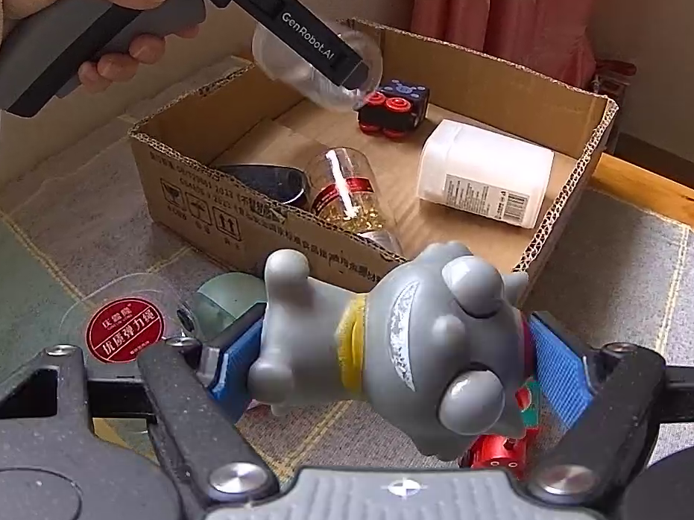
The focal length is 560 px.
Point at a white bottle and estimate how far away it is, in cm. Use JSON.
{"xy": [474, 170], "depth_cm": 35.4}
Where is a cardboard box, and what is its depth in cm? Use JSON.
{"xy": [246, 117], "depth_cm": 42.4}
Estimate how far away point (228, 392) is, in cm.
9.7
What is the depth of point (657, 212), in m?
0.43
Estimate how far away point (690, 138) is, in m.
1.34
